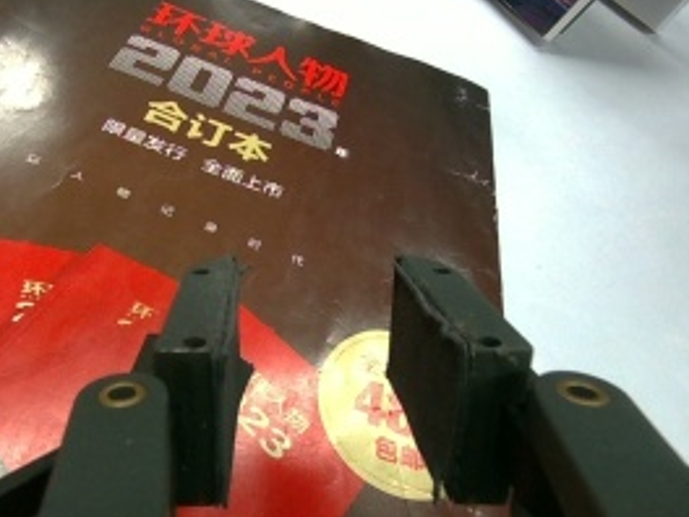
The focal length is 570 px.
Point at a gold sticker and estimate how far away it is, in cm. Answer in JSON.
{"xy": [371, 411], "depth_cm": 13.7}
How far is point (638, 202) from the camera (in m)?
0.231
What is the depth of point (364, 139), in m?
0.199
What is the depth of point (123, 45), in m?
0.192
